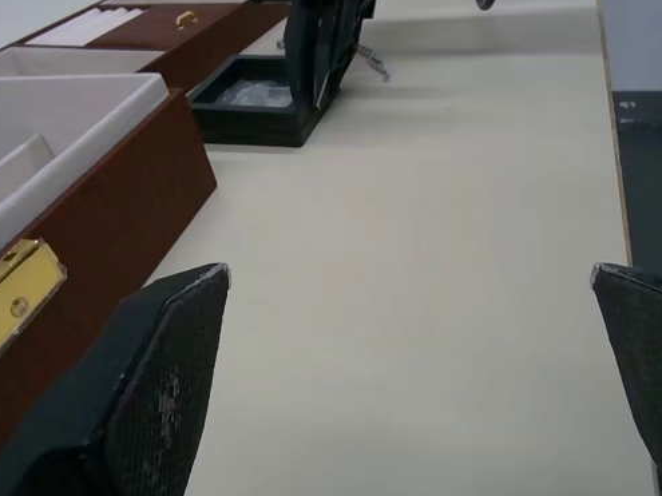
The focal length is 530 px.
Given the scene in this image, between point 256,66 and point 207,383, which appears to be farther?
point 256,66

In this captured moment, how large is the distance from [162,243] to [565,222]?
0.524 feet

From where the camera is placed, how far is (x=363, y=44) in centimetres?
35.9

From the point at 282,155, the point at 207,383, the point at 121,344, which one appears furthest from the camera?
the point at 282,155

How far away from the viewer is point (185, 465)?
0.260 ft

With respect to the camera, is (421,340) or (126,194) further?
(126,194)

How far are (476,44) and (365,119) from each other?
108 millimetres

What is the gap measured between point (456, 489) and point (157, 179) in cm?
15.7

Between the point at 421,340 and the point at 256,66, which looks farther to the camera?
the point at 256,66

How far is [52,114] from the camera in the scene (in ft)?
0.807

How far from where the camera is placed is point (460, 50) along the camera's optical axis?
326 mm

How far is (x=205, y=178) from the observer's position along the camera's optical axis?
245mm

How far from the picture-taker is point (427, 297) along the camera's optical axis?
17.9cm

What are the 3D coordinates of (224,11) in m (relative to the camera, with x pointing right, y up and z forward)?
(-0.076, 0.169, 0.373)

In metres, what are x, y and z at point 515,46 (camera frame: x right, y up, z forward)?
(0.116, 0.127, 0.318)

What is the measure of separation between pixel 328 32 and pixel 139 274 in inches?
6.13

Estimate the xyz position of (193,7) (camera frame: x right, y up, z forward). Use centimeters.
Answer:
(-10.1, 17.8, 38.7)

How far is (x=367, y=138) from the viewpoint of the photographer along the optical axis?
0.265m

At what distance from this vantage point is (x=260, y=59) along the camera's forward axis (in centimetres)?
31.4

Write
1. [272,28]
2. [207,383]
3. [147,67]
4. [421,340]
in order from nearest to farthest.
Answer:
1. [207,383]
2. [421,340]
3. [147,67]
4. [272,28]

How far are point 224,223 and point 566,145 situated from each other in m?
0.157

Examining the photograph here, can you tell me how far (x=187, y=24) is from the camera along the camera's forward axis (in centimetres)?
36.1

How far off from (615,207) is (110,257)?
18.8cm
